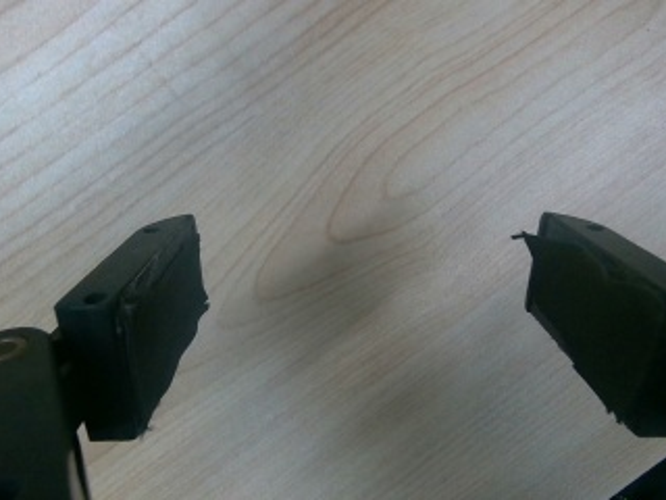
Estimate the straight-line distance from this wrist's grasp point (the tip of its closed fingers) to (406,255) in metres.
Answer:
0.036

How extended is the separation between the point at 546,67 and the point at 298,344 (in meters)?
0.118

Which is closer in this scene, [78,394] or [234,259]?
[78,394]

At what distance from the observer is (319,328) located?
0.480 feet

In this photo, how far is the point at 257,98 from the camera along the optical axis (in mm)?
139

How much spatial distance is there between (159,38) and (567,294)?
132 mm

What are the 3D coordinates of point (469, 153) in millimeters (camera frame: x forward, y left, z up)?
(143, -43, 31)

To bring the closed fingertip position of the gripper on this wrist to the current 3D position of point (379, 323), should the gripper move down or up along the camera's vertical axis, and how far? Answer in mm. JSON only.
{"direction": "down", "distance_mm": 22}

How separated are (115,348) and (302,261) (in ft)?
0.261

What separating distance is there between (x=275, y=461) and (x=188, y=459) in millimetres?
29

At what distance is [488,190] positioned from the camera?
5.69 inches

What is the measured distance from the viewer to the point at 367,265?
0.145m

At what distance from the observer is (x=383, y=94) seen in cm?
14.1

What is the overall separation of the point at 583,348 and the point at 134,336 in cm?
8.2

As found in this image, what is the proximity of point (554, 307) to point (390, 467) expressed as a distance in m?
0.086

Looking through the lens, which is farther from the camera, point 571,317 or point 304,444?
point 304,444

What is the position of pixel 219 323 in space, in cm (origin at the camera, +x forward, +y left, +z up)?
(14.5, 3.6, -2.4)

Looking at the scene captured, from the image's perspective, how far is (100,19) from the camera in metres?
0.135

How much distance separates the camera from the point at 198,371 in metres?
0.146

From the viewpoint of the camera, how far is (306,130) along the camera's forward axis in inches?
5.55

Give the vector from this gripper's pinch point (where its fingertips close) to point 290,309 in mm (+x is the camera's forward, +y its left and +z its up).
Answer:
(34, 24, -17)

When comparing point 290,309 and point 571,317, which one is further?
point 290,309

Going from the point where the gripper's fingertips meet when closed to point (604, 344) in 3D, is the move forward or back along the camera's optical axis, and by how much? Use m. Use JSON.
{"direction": "back", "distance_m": 0.030}

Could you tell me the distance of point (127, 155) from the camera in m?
0.140

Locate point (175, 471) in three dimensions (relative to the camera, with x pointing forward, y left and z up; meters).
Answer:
(0.149, 0.052, -0.073)
